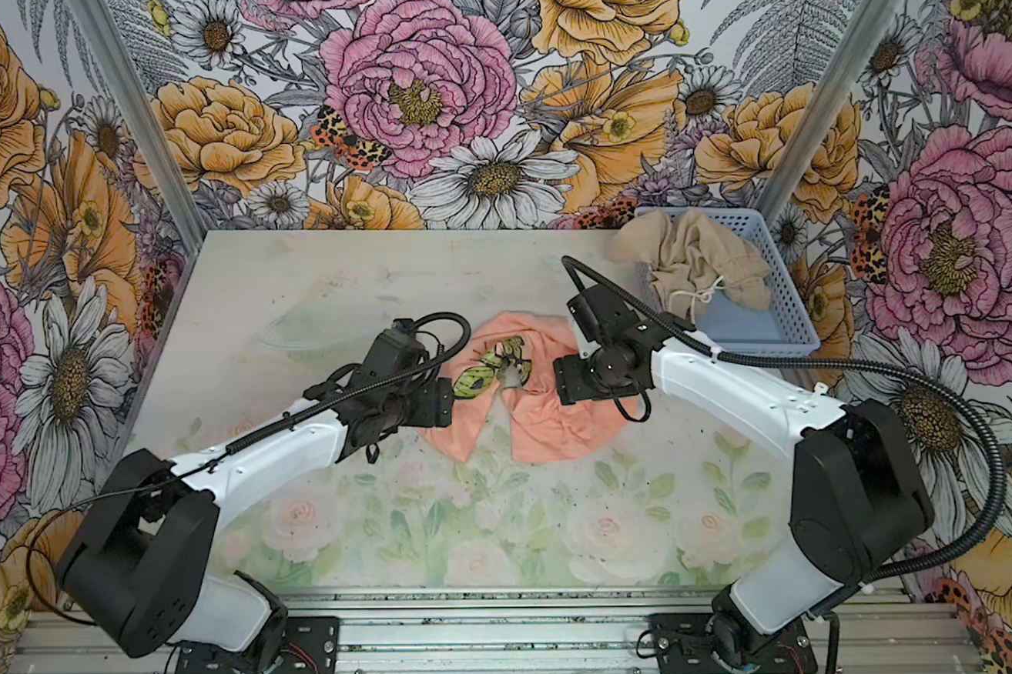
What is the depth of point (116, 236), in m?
0.984
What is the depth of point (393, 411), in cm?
72.0
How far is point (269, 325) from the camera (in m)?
1.085
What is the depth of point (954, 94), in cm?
78.6
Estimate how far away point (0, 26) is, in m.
0.732
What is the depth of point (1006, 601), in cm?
71.7
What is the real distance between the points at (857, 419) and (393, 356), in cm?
45.2
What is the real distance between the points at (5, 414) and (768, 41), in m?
1.242
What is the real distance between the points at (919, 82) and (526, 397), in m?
0.735
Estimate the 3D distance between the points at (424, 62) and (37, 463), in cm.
83.0
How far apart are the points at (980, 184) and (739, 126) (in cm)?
40.2
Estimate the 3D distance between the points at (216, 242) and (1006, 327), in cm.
129.1
